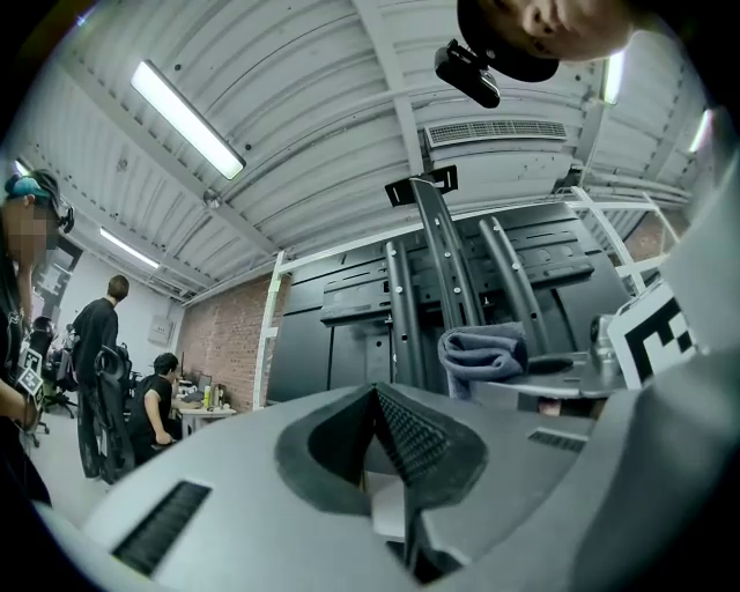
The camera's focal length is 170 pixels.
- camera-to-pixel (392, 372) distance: 0.36 m
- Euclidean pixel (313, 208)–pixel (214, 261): 2.32 m
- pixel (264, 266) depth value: 2.19 m
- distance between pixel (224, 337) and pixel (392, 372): 2.96 m
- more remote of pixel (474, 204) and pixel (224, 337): pixel (224, 337)
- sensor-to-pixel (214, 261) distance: 2.54 m
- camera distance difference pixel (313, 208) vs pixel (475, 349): 1.66 m
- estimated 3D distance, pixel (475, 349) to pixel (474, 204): 1.71 m
